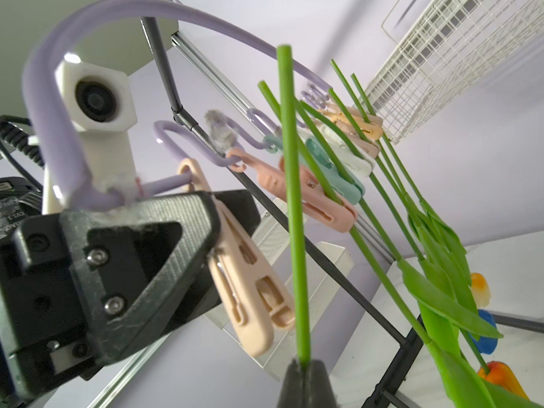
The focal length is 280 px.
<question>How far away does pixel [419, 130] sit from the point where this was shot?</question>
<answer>54.7cm, roughly.</answer>
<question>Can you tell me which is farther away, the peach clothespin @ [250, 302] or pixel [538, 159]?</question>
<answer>The farther one is pixel [538, 159].</answer>
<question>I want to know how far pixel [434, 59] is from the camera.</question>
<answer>Around 42.1cm.</answer>
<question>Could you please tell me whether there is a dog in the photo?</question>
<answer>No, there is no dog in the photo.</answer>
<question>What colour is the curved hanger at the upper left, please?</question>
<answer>The curved hanger is light purple.</answer>
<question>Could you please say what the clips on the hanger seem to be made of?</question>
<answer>They seem to be plastic.</answer>
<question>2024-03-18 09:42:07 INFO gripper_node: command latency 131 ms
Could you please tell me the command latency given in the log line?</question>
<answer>131 ms</answer>
